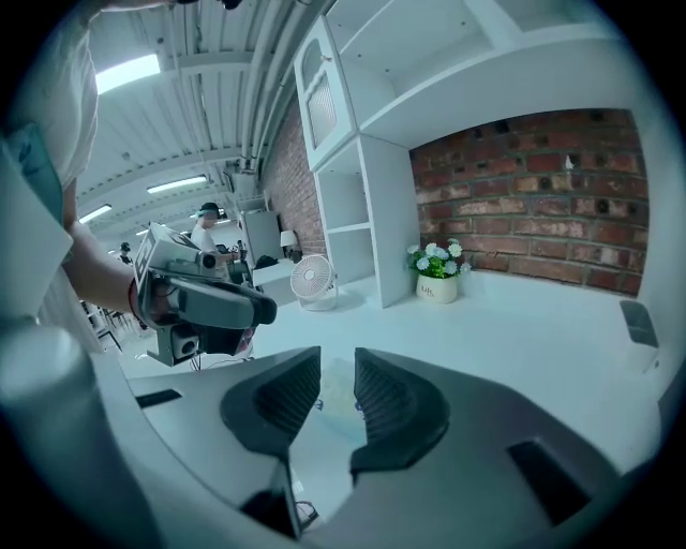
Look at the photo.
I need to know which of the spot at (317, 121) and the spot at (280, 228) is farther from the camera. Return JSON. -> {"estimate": "spot at (280, 228)"}
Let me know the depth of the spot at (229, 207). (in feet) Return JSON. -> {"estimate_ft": 12.1}
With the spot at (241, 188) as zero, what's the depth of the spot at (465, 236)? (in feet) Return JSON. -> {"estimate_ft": -9.7}
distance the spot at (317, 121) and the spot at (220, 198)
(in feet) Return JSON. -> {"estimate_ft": 15.4}
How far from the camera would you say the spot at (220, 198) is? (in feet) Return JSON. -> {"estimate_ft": 11.8}
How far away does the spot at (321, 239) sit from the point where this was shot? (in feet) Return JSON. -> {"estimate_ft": 4.8}
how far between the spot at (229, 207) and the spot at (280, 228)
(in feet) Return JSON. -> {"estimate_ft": 8.2}
